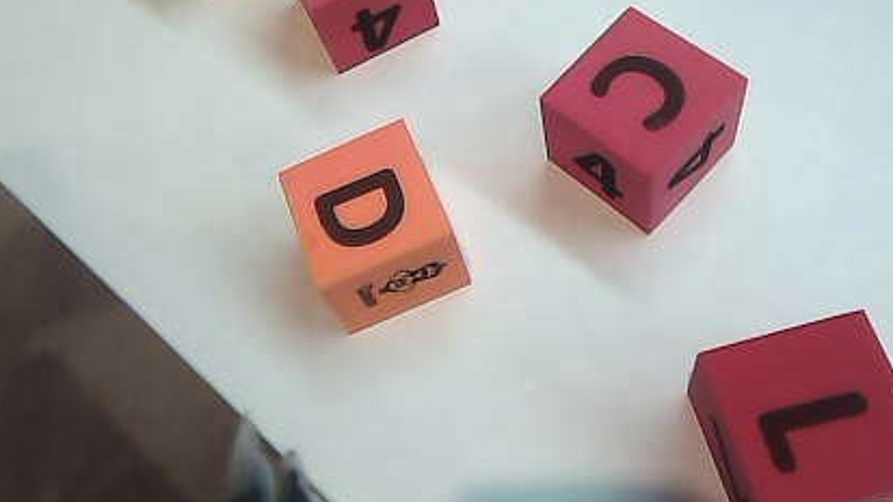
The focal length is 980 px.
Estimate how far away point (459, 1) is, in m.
0.443
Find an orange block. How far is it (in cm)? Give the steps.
Pixel: (368, 215)
Endpoints: (337, 148), (408, 311)
Size in the image = √((408 - 337)² + (311 - 148)²) = 178 px
Actual size ≈ 6.8 cm
Distance from the camera = focal length × actual size / size in the image = 980 × 6.8 / 178 = 37.4 cm
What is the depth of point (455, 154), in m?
0.406
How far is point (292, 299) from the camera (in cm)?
39.0
